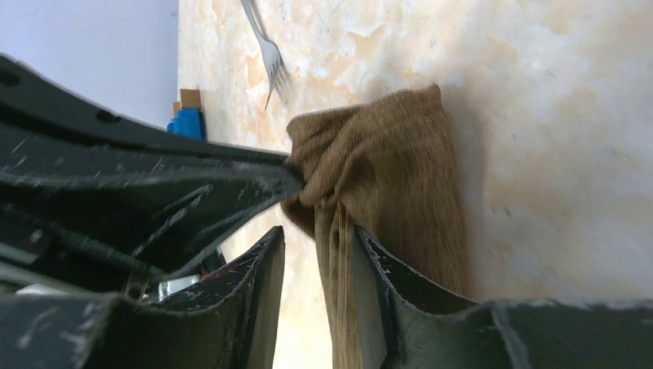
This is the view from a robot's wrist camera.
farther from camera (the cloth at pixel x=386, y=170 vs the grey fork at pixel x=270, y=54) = the grey fork
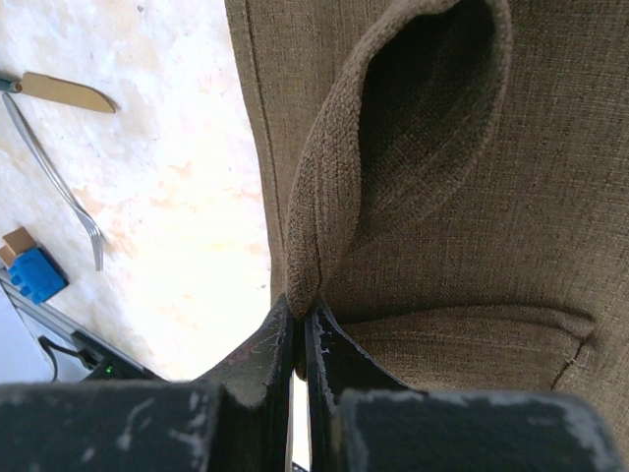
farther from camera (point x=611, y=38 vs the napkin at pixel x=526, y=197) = the napkin at pixel x=526, y=197
